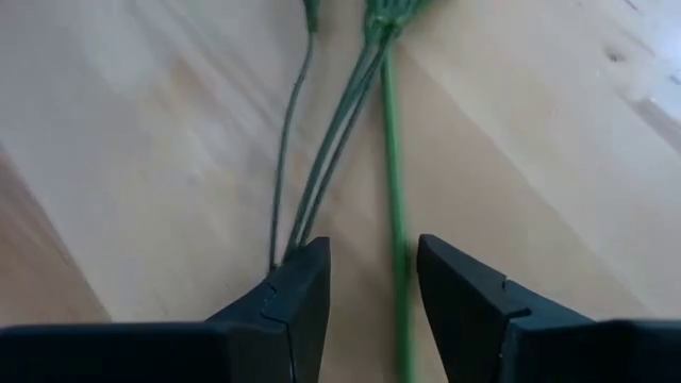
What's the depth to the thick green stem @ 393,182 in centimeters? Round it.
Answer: 10 centimeters
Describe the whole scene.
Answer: Several thin, dark green stems and one thicker, brighter green stem lie on a pale wooden surface. Two black gripper fingers reach in from the bottom edge, with the brighter stem running between them. The view is close up and slightly blurry.
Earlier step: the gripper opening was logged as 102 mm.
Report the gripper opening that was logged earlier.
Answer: 102 mm
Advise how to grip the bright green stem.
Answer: Close the fingers gently around it
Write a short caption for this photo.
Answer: Gripper reaching for green stems
